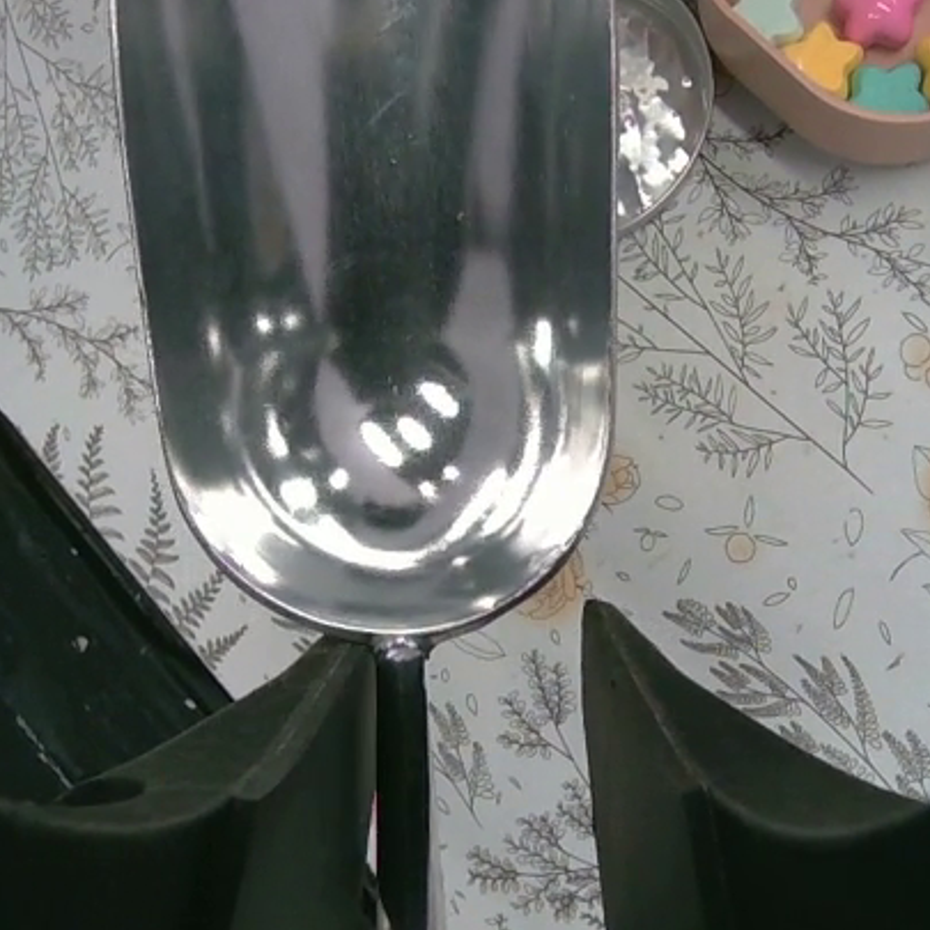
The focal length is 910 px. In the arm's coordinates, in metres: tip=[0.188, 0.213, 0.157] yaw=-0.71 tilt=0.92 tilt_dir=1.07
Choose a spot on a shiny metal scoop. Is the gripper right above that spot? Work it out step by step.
Shiny metal scoop: pixel (370, 127)
Going straight down, the gripper lands at: (483, 622)
Gap right in the image ≈ -0.002 m
Gap up in the image ≈ 0.065 m
Image right, in the arm's axes = (cos(yaw), sin(yaw)) = (cos(-0.71), sin(-0.71)) = (0.758, -0.652)
Image up, in the arm's axes = (-sin(yaw), cos(yaw)) = (0.652, 0.758)
Move = gap right × image right + gap up × image up = -0.002 × (0.758, -0.652) + 0.065 × (0.652, 0.758) = (0.041, 0.051) m
Goal = tip + move = (0.188, 0.213) + (0.041, 0.051) = (0.229, 0.264) m
Length of the move = √(0.041² + 0.051²) = 0.065 m
Lined up (within 0.02 m)? 0.065 ≥ 0.02, so no
